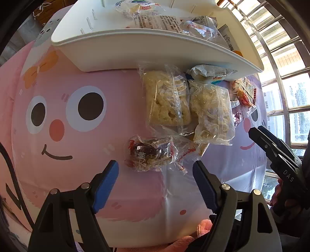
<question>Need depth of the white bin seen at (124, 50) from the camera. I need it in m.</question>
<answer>Somewhere near 0.110 meters.</answer>
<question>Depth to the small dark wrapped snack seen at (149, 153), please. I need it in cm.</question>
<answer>About 13.0 centimeters.</answer>
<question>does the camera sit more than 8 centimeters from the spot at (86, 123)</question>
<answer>yes</answer>
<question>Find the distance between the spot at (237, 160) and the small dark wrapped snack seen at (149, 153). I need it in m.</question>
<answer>Straight line: 0.195 meters.</answer>
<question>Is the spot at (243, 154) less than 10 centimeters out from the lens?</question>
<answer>no</answer>
